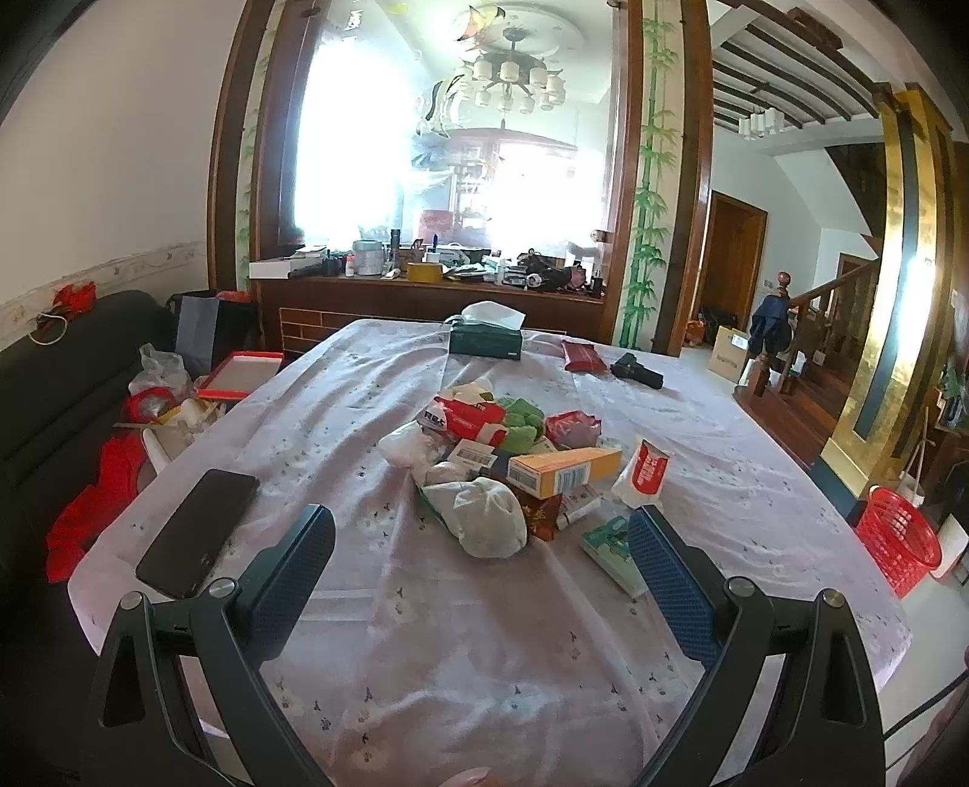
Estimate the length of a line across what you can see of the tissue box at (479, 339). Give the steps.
Physical span ≈ 14.2 cm
Edges: (450, 336), (521, 344)
Span in the image = √((521 − 450)² + (344 − 336)²) = 71 px
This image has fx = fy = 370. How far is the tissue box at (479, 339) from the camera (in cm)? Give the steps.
Depth = focal length × physical span ÷ span in the image = 370 × 14.2 ÷ 71 = 74.0 cm
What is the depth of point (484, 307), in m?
0.76
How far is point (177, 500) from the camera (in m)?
0.29
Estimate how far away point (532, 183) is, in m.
1.21
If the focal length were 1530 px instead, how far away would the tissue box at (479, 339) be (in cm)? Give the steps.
Depth = focal length × physical span ÷ span in the image = 1530 × 14.2 ÷ 71 = 306.0 cm
